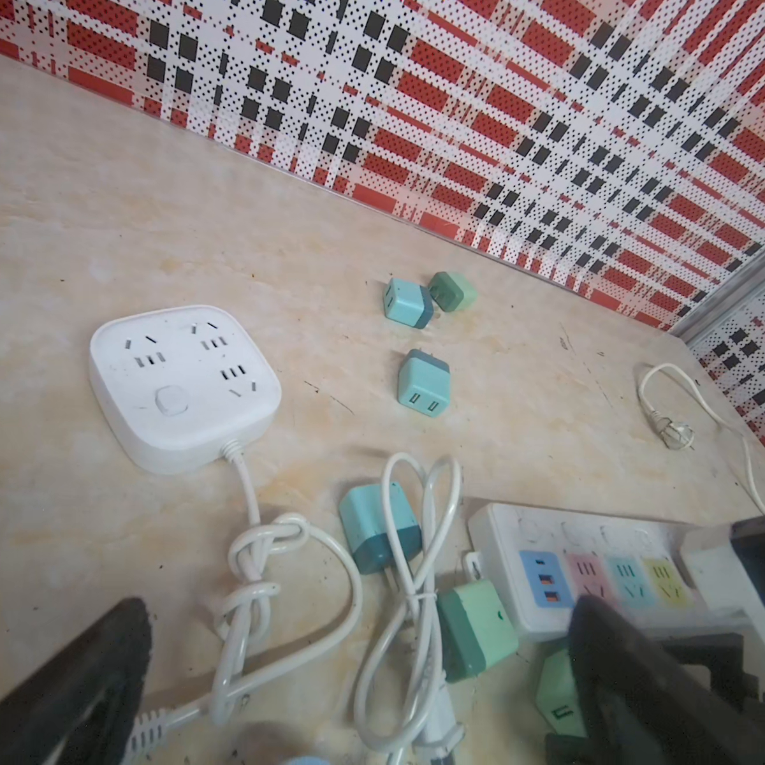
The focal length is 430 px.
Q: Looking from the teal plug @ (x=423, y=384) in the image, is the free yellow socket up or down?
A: down
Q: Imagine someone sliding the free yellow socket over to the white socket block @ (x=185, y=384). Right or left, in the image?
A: left
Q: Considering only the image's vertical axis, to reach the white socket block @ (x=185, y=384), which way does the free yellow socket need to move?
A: up
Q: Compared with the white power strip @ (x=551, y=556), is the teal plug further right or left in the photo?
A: left
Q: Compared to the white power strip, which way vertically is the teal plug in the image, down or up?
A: up
